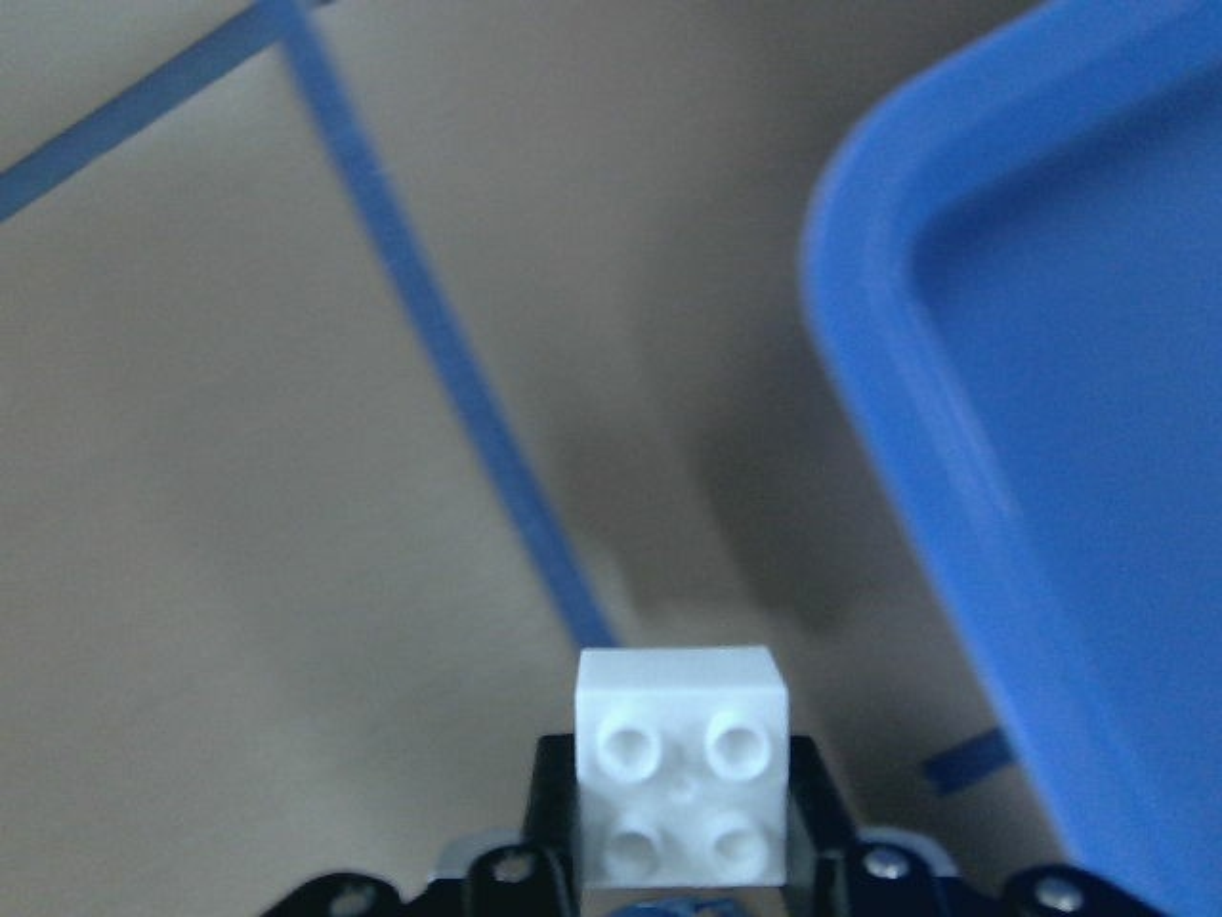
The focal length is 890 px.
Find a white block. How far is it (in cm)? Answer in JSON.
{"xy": [680, 726], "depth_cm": 13.1}
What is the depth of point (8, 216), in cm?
23.3
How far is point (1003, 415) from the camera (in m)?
0.209
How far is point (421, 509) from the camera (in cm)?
23.1
